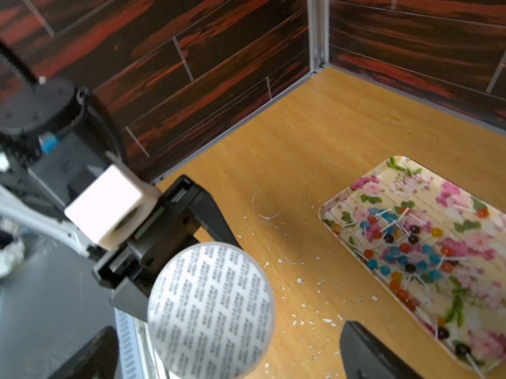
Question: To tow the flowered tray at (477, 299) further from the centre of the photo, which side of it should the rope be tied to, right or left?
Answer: right

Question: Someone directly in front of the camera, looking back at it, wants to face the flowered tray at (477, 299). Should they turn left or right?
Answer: left

